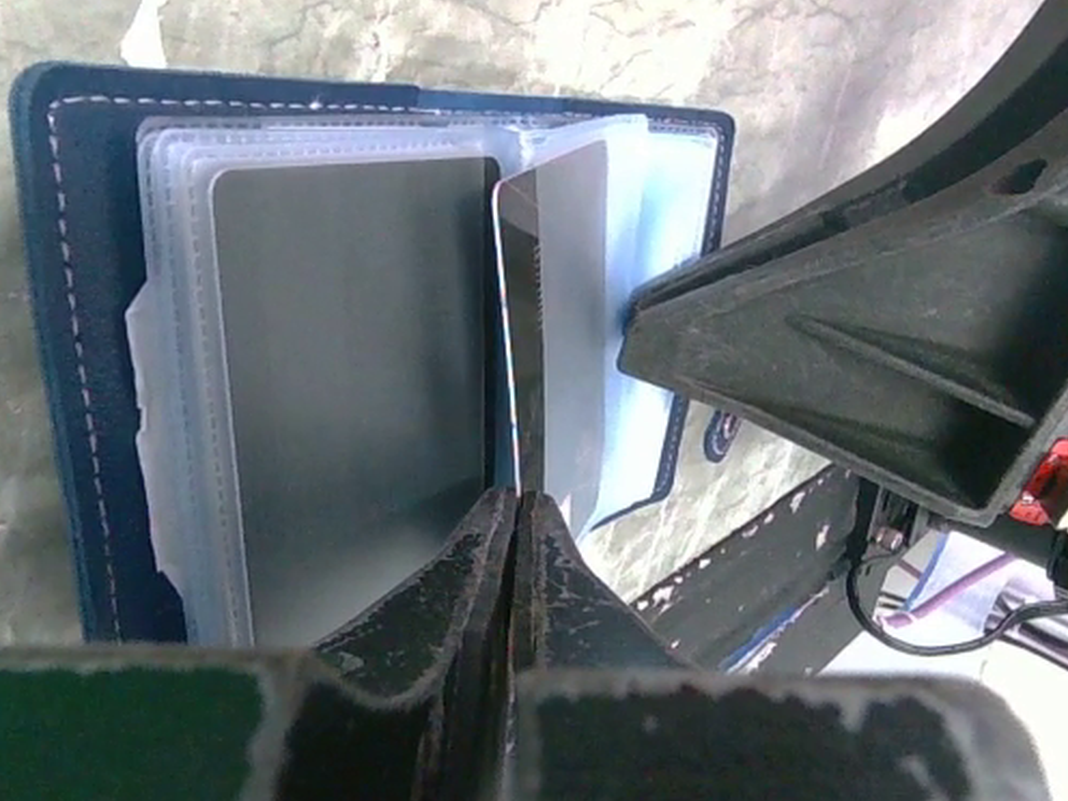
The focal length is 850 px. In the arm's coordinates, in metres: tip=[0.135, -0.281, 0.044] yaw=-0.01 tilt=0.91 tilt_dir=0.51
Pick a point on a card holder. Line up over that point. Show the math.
Card holder: pixel (80, 115)
Where the gripper would land: (470, 469)
Gap right in the picture: about -0.051 m
Gap up in the picture: about 0.070 m
Picture right, in the arm's axes = (cos(yaw), sin(yaw)) = (cos(-0.01), sin(-0.01)) = (1.000, -0.010)
Picture up, in the arm's axes = (-sin(yaw), cos(yaw)) = (0.010, 1.000)
Move = gap right * picture right + gap up * picture up = -0.051 * (1.000, -0.010) + 0.070 * (0.010, 1.000) = (-0.050, 0.071) m
New position = tip + move = (0.135, -0.281) + (-0.050, 0.071) = (0.085, -0.210) m
Length of the move = sqrt((-0.050)^2 + 0.071^2) = 0.087 m
Lined up already (within 0.02 m)? 0.087 >= 0.02, so no
